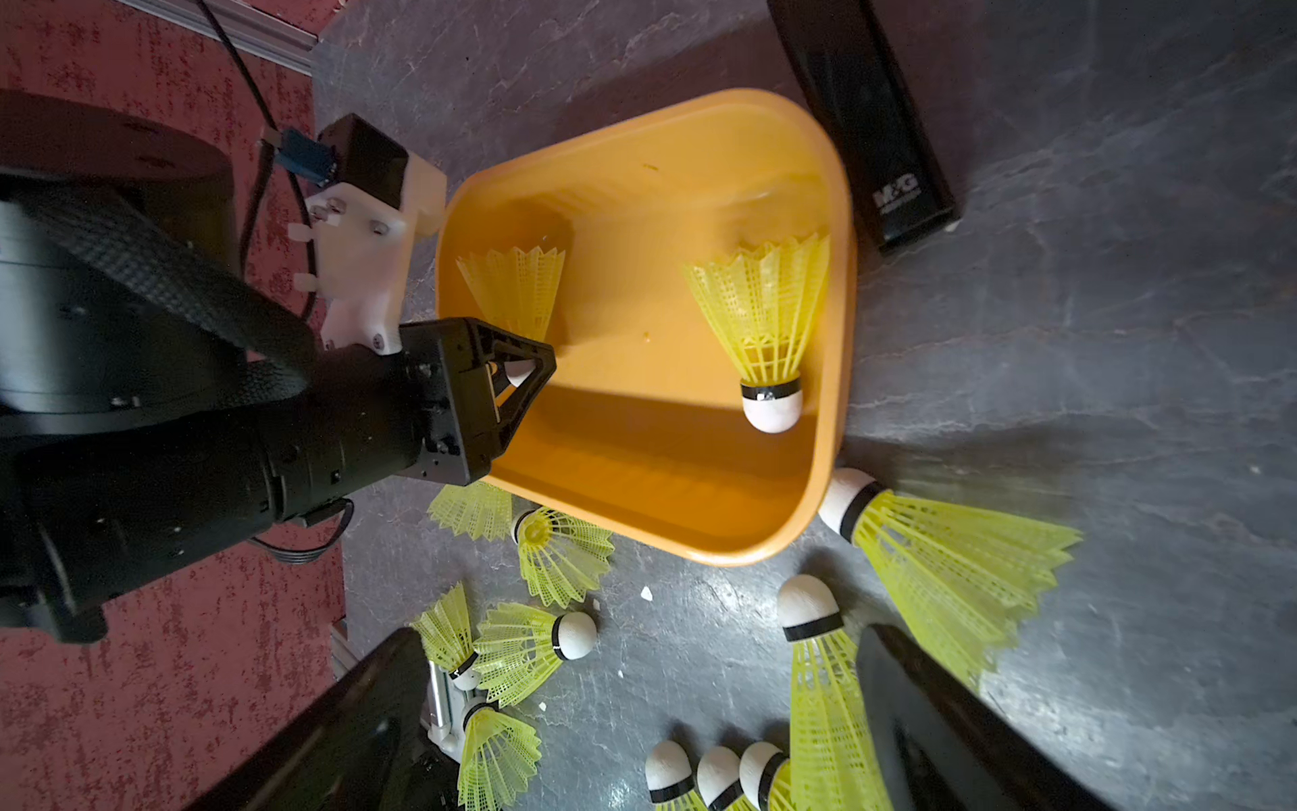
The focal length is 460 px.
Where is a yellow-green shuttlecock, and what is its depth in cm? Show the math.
Location: (529, 640)
Opposite edges: (501, 604), (551, 674)
Apparent size = √((551 − 501)² + (674 − 604)²) = 86 px
True size ≈ 5.9 cm
Depth = focal length × true size / apparent size = 460 × 5.9 / 86 = 31.6 cm
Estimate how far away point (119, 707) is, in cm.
50.2
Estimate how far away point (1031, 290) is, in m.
0.164
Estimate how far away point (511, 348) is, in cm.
24.6
